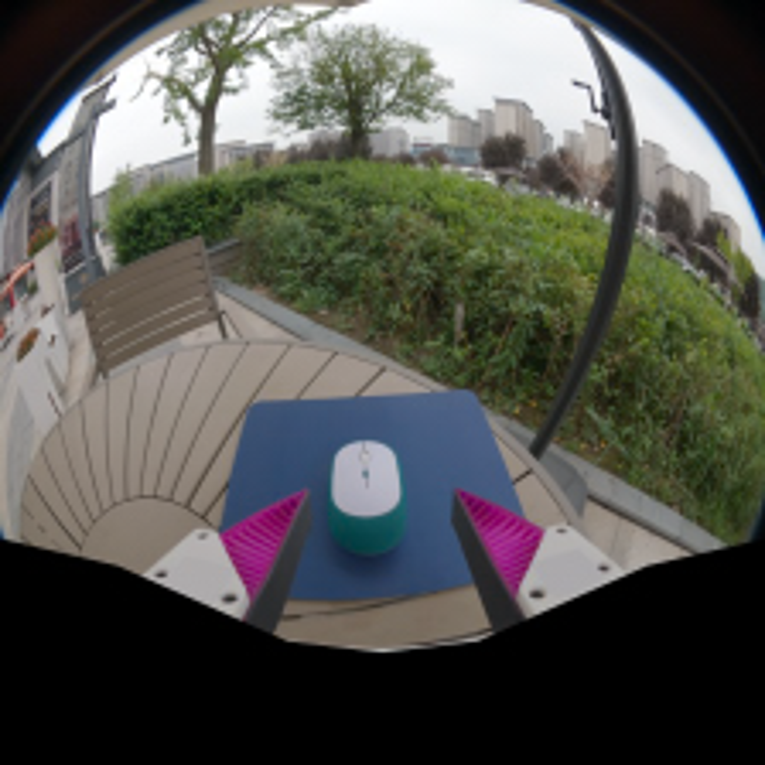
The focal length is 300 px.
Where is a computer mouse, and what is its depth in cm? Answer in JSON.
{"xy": [367, 500], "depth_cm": 18.5}
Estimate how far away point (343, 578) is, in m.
0.176
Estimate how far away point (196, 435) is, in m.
0.273
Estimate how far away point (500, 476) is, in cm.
24.2
